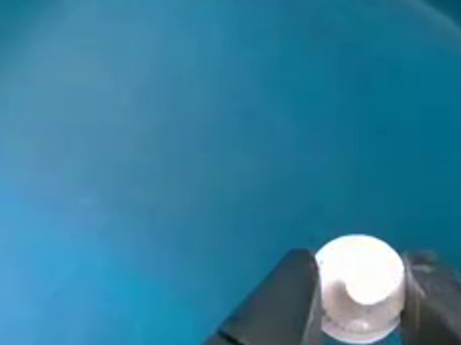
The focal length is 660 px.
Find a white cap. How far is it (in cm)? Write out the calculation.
Location: (360, 263)
Edge pixels: (358, 234), (368, 344)
Span in the image = sqrt((368 - 358)^2 + (344 - 234)^2) = 110 px
Real span ≈ 1.8 cm
Depth = focal length * real span / span in the image = 660 * 1.8 / 110 = 10.8 cm
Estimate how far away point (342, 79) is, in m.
0.146
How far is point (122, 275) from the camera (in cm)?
14.3
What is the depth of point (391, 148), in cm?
14.5
